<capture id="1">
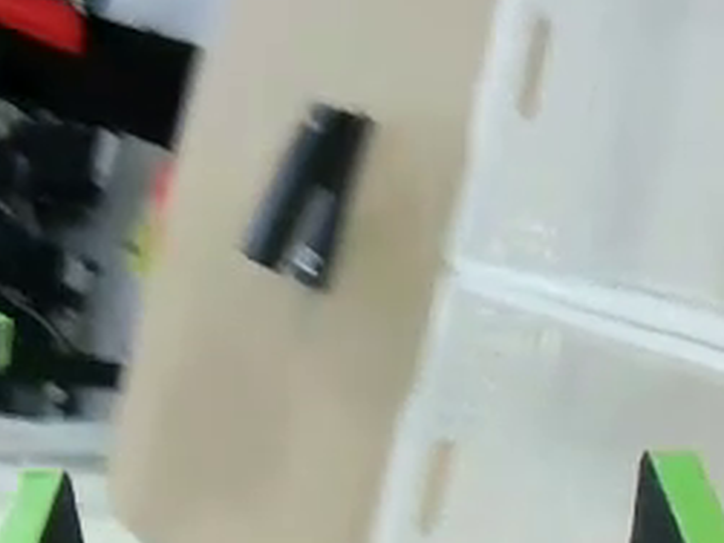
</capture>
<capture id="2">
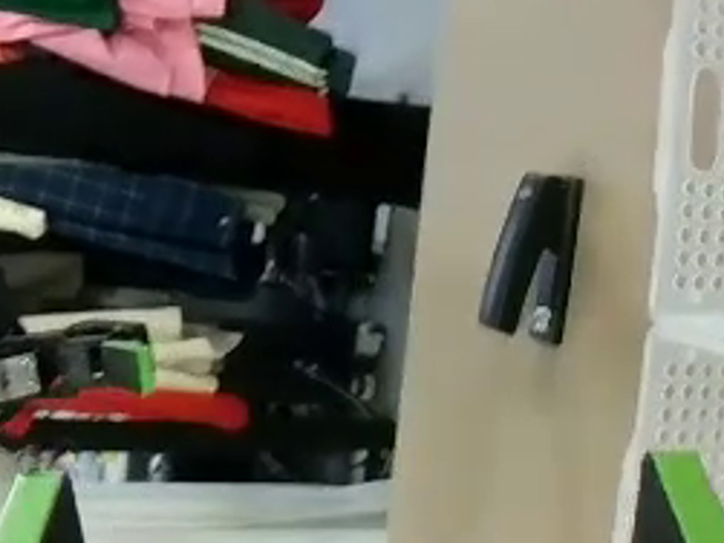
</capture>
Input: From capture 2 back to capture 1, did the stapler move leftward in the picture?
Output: Yes
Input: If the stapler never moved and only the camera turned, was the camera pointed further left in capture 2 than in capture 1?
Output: Yes
